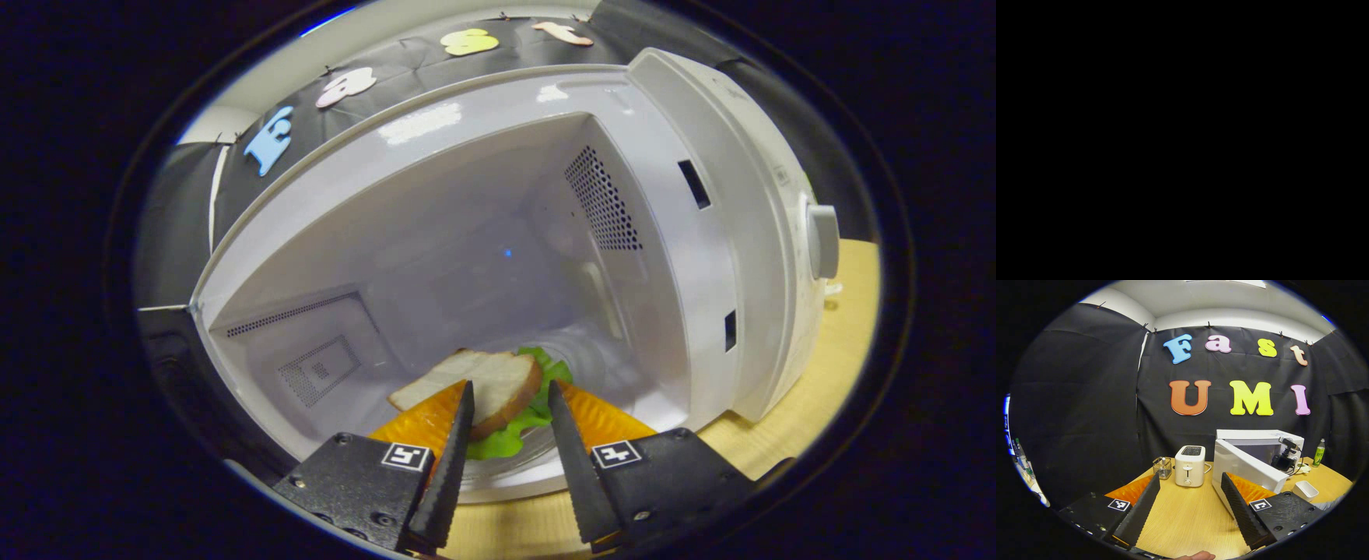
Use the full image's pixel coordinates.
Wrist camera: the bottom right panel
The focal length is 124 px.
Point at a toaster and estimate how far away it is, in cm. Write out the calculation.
Pixel: (1190, 465)
Edge pixels: (1174, 466), (1205, 466)
Apparent size = 1205 - 1174 = 31 px
True size ≈ 11.7 cm
Depth = focal length × true size / apparent size = 124 × 11.7 / 31 = 46.8 cm
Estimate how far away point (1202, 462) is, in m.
0.458
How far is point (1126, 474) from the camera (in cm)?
83.6
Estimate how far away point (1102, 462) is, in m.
0.655
